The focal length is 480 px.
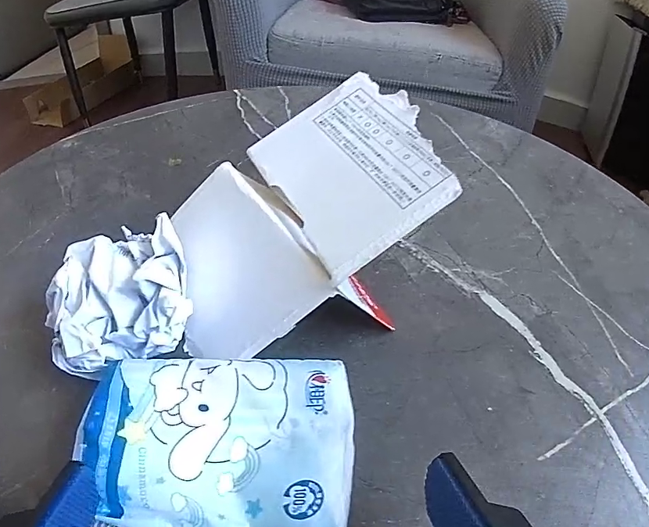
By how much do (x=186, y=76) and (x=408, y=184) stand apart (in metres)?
1.727

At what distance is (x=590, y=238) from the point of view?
8.63 inches

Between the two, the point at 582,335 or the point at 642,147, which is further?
the point at 642,147

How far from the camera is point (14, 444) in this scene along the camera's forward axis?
0.418 ft

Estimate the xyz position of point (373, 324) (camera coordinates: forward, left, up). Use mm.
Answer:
(173, -18, -22)

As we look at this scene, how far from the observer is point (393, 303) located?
0.591 feet

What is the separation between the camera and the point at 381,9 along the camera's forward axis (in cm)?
98.2

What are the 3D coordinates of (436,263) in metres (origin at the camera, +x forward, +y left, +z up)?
(0.198, -0.047, 0.001)

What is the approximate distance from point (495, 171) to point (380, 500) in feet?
0.633

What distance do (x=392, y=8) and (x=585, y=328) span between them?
3.317 feet

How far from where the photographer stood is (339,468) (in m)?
0.111

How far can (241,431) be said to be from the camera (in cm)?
12.3

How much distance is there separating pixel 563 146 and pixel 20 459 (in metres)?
1.599

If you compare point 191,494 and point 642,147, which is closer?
point 191,494

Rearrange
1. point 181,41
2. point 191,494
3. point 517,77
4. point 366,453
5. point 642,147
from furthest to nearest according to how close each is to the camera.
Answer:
point 181,41 > point 642,147 > point 517,77 > point 366,453 > point 191,494

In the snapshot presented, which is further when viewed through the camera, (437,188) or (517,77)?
(517,77)

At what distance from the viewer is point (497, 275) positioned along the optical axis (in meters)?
0.194

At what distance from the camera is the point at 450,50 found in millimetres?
889

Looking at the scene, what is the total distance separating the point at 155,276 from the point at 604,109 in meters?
1.533

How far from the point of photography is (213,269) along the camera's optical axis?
6.42 inches

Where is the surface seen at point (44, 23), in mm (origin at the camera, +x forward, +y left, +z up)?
(2045, 1434, 1368)

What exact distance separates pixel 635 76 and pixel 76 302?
1.456 m

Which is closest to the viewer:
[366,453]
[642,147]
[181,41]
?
[366,453]
